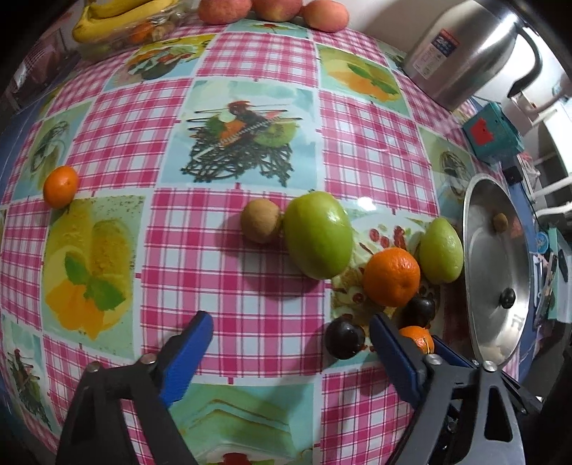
Which has the larger distance to the camera, pixel [123, 258] or pixel [355, 363]?
pixel [355, 363]

Depth-wise, pixel [345, 86] or pixel [210, 94]: which comes first?
pixel [210, 94]

Let me know the depth of pixel [141, 104]. Roughly is fine.
13 cm

What's the as-the-crow-flies distance from pixel [240, 82] to pixel [123, 258]? Roughly is fine.
18 cm

Based on this photo, what's the distance between pixel [345, 86] and pixel [314, 373]? Roughly is fine.
27 cm

farther from camera: pixel [314, 373] or pixel [240, 82]?
pixel [240, 82]

